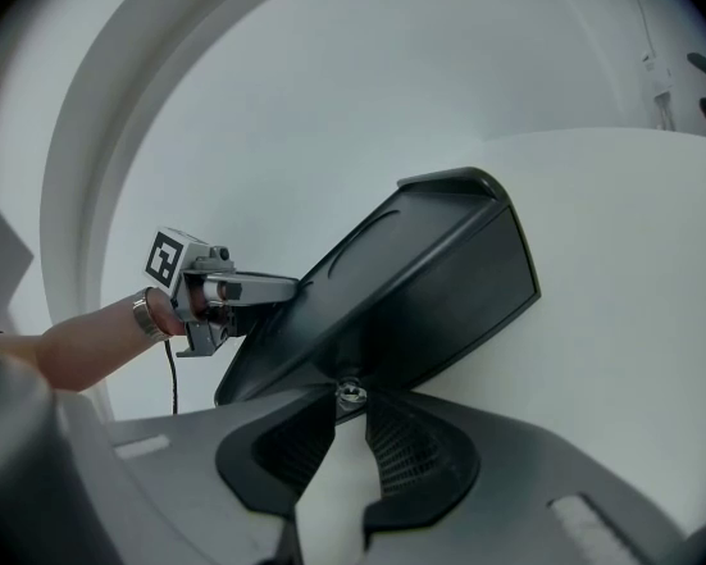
what depth is point (224, 318) at
Answer in inches. Roughly is fine.

8

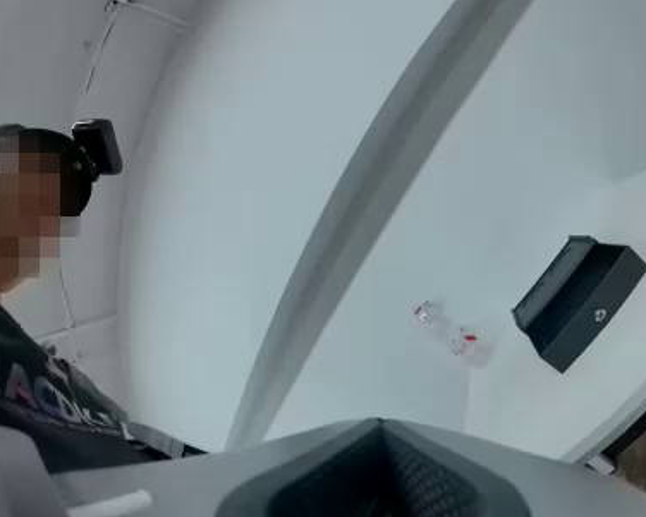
what depth is point (463, 131) at
Answer in inches. Roughly is fine.

29

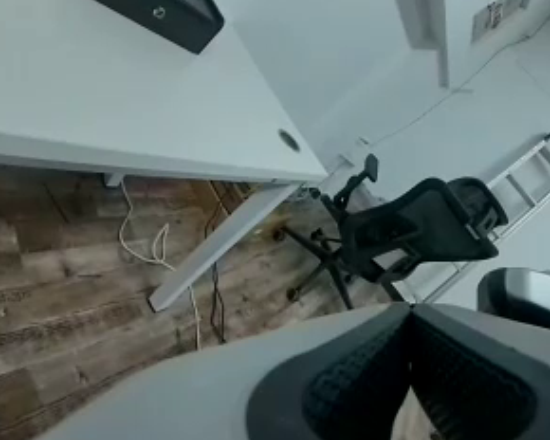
what depth is point (486, 128) at
Answer in inches. Roughly is fine.

64

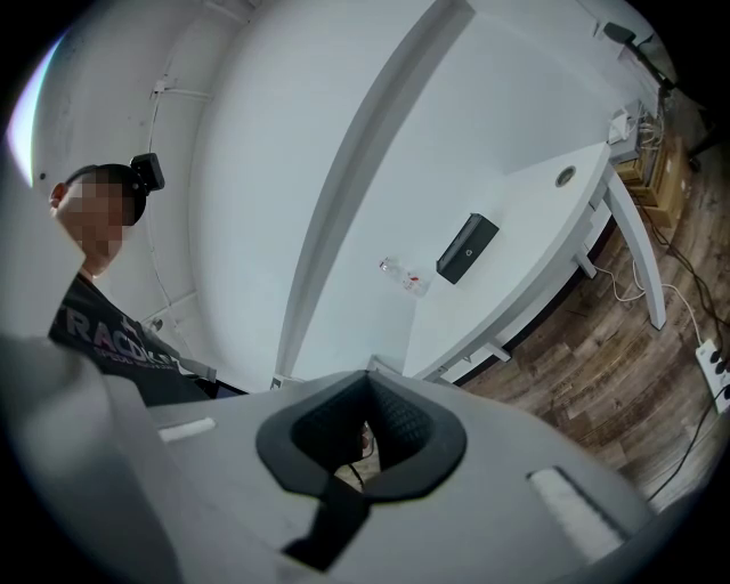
what depth is point (286, 310) at
Answer in inches. Roughly is fine.

45

